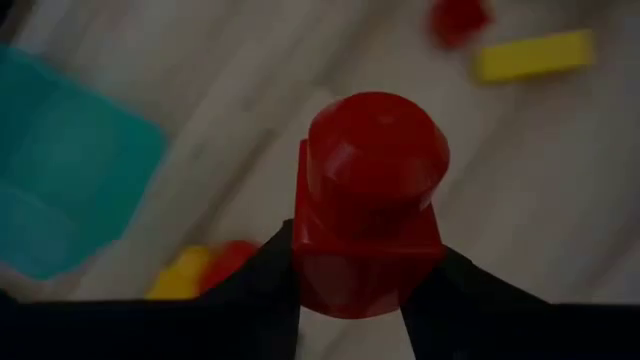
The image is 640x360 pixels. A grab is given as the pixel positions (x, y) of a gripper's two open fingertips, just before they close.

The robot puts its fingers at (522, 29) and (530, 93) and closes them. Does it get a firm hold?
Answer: Yes

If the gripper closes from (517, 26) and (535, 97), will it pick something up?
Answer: Yes

